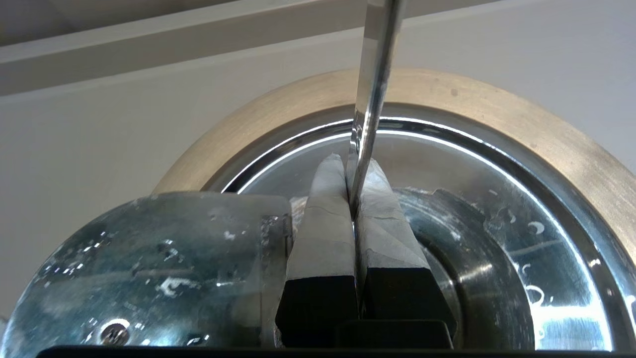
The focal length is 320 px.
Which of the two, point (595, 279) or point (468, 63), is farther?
point (468, 63)

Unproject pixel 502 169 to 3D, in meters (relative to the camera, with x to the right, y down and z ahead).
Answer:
(0.106, -0.008, 0.187)

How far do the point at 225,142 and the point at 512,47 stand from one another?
0.698 feet

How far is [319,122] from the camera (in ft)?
0.690

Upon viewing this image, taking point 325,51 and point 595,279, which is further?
point 325,51

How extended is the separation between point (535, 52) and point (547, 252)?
0.145m

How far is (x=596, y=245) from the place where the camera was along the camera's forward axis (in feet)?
0.538

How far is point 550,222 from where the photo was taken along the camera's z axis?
0.173 meters

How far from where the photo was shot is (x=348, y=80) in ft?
0.725

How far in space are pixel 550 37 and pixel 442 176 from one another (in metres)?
0.141

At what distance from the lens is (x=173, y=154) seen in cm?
23.0

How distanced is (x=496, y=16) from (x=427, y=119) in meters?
0.117

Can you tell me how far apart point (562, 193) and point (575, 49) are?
11.7 cm

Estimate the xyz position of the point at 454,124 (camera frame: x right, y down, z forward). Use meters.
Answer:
(0.083, -0.036, 0.198)

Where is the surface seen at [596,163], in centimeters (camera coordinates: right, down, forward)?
(15.6, -1.1, 18.0)

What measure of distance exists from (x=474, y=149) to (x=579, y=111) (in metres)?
0.081

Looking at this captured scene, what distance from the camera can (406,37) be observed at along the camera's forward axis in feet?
0.804

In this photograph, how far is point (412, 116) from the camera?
0.203 m

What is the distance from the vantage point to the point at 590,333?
5.98 inches

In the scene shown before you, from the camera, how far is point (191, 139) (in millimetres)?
233
